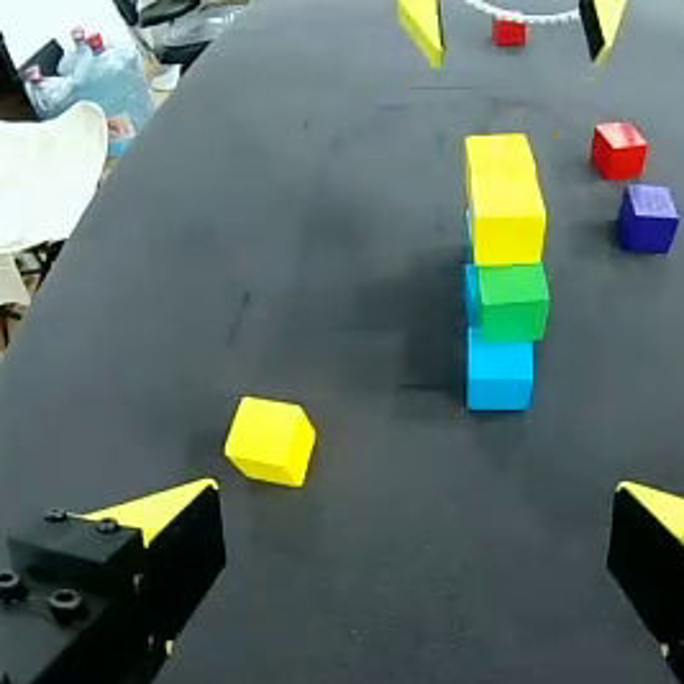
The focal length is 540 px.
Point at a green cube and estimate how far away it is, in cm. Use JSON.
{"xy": [511, 288], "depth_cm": 23.7}
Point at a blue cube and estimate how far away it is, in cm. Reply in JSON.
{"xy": [500, 365], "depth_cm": 24.6}
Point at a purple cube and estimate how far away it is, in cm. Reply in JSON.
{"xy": [649, 219], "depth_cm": 30.4}
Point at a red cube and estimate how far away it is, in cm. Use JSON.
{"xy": [621, 147], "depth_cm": 35.1}
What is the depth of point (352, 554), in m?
0.222
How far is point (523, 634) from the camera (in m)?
0.192
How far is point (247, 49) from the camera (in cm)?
58.3
